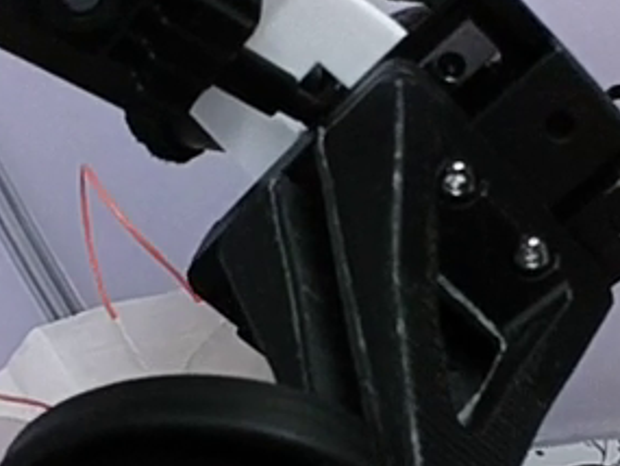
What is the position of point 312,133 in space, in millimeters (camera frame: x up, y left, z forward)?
(20, 0, 152)

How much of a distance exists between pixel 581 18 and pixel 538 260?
0.395 m

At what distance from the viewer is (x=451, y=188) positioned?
12.9 centimetres

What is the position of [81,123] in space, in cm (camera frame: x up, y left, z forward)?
(10.6, 21.7, 68.1)

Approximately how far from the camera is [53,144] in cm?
70.7

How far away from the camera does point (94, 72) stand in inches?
5.40

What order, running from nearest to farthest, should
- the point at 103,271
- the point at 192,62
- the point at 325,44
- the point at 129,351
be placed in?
the point at 192,62, the point at 325,44, the point at 129,351, the point at 103,271

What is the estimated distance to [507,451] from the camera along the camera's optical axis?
3.95 inches

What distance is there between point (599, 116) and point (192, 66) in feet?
0.269

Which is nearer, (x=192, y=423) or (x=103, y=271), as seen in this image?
(x=192, y=423)

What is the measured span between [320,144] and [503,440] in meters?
0.063

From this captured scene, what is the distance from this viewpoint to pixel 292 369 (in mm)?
114

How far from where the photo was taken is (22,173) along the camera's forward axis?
74.1 centimetres

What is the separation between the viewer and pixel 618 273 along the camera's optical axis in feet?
0.484

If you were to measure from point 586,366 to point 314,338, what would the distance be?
53.9cm

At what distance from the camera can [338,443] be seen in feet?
0.298

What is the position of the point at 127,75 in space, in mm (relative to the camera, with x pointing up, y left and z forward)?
(31, 35, 138)

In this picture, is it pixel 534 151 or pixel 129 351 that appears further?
pixel 129 351

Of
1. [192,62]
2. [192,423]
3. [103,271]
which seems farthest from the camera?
[103,271]

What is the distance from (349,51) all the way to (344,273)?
64 millimetres

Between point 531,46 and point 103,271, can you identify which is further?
point 103,271

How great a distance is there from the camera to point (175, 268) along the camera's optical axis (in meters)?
0.721
